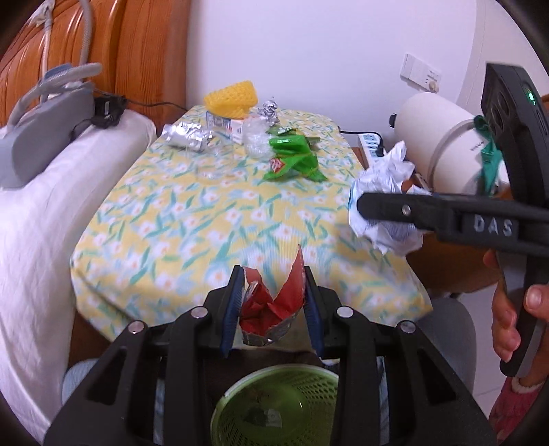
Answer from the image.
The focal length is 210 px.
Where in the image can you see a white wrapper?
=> <379, 178>
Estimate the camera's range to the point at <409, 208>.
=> 9.8cm
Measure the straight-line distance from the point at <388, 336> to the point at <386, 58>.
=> 71.4cm
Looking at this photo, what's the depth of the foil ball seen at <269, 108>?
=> 38.5cm
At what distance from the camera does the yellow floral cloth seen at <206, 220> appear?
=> 21.9cm
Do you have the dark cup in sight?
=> no
